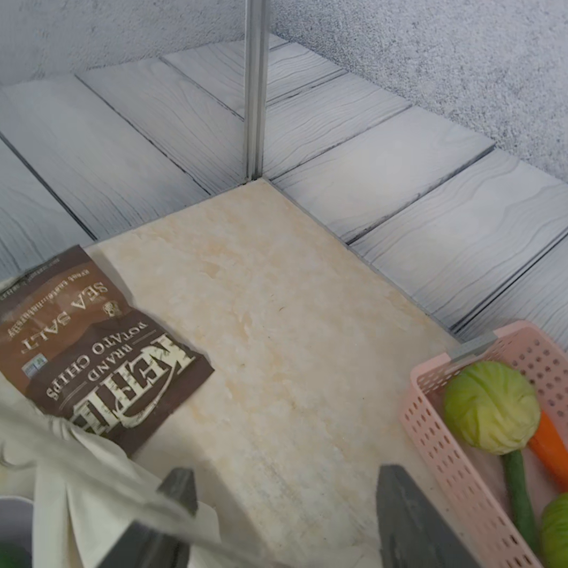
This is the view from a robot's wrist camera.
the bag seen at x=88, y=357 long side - 0.258 m
